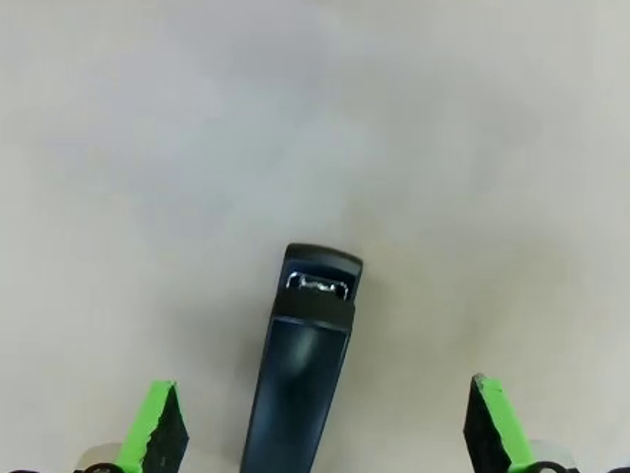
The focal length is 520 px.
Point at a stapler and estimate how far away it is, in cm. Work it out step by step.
Pixel: (301, 383)
Opposite edges: (259, 373), (333, 390)
Span in pixels = √((333 - 259)² + (390 - 373)²) = 76 px
True span ≈ 2.6 cm
Depth = focal length × true span / span in pixels = 520 × 2.6 / 76 = 17.8 cm
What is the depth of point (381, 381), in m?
0.230
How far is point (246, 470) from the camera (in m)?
0.199
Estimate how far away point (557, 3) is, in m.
0.193
